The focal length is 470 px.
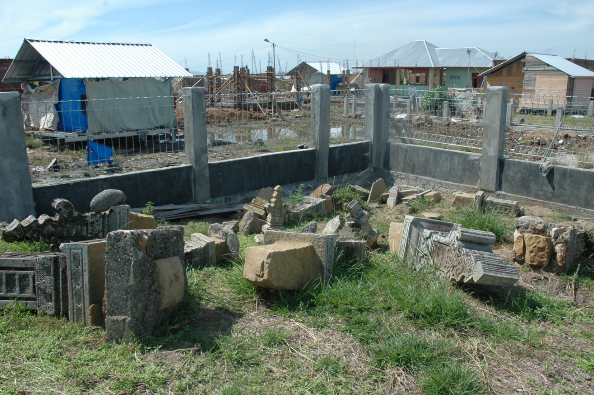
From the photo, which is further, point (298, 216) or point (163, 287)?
point (298, 216)

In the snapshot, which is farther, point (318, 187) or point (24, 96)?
point (24, 96)

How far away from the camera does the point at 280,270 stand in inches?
166

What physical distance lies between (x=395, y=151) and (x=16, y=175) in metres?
7.20

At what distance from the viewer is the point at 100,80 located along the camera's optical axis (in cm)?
1429

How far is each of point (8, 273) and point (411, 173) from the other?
7749 mm

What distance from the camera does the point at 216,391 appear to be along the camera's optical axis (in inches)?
123

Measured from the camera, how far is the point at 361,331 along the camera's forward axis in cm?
389

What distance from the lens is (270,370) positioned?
11.3ft

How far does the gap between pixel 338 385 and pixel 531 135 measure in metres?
12.3

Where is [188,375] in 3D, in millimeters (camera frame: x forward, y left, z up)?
(3315, 774, -1265)

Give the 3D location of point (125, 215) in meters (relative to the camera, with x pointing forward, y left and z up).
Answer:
(5.73, 2.11, -0.23)

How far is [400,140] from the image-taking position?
10.4 metres

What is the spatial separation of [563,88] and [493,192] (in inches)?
729

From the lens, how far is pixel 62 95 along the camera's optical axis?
1368 centimetres

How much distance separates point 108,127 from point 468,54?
31085mm

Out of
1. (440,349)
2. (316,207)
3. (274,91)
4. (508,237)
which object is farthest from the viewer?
(274,91)

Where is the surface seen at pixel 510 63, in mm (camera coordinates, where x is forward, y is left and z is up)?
(26530, -11944, 7485)

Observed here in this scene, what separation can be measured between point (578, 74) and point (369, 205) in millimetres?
19666

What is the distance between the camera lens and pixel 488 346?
3746 millimetres

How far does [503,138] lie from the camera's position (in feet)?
27.3

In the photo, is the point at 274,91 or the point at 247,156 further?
the point at 274,91

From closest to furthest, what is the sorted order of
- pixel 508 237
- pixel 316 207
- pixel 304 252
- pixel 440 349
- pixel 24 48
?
pixel 440 349
pixel 304 252
pixel 508 237
pixel 316 207
pixel 24 48
